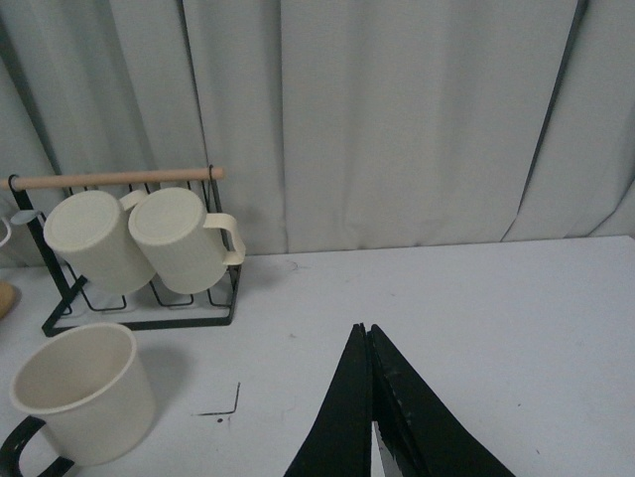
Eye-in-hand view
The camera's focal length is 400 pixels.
From the camera, how far is pixel (320, 27) in cm? Format: JSON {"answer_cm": 40.0}
From the camera, how far is pixel (313, 294) in cm? Format: JSON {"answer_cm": 52.2}
From the camera, how far is pixel (165, 399) in cm? Format: JSON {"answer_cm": 39.1}
From the camera, how far is pixel (496, 256) in cm? Format: JSON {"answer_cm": 58.2}
From the camera, how far is pixel (369, 380) in cm? Format: JSON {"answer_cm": 7.7}
From the camera, how far is pixel (610, 445) in cm? Format: JSON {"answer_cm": 34.0}
